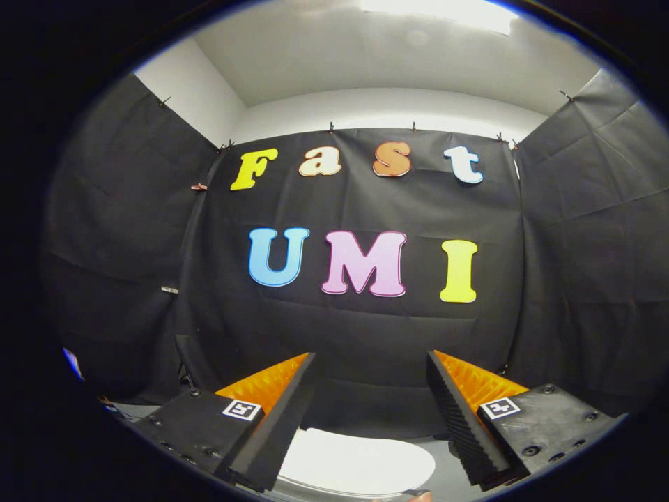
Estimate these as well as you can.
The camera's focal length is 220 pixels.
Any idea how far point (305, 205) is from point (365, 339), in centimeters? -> Around 76.6cm, point to point.
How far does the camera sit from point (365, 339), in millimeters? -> Estimated at 879mm.
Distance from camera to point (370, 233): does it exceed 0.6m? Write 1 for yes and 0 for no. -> 1
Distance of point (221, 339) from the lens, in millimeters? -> 1043mm, roughly.
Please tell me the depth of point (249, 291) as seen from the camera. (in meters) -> 1.051m or so.
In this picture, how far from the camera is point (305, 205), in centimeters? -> 109.0cm, roughly.
